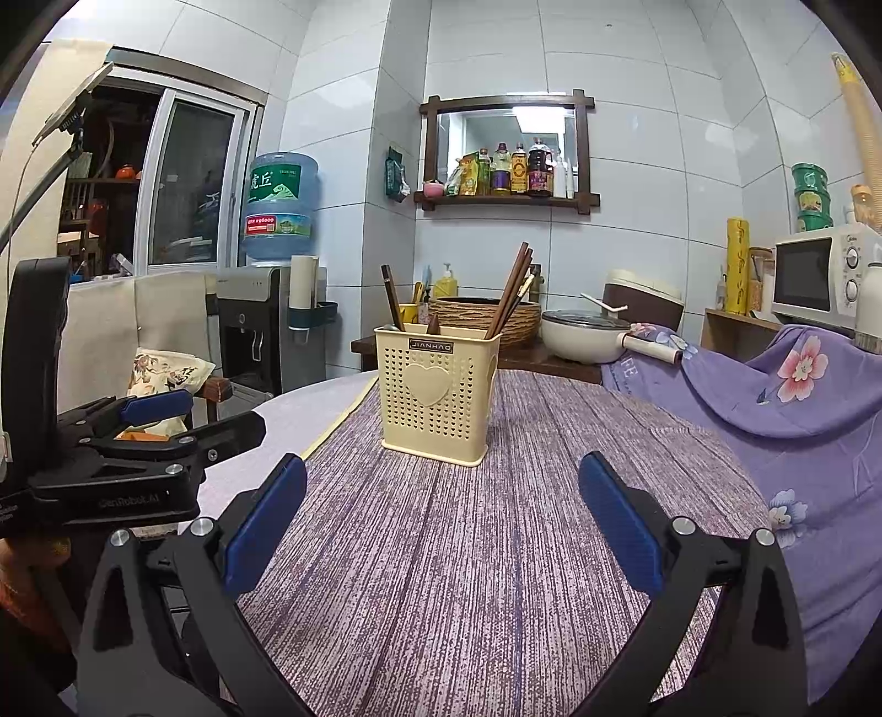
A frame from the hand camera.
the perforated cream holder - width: 13 cm
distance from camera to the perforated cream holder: 38 cm
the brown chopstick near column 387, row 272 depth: 44 cm
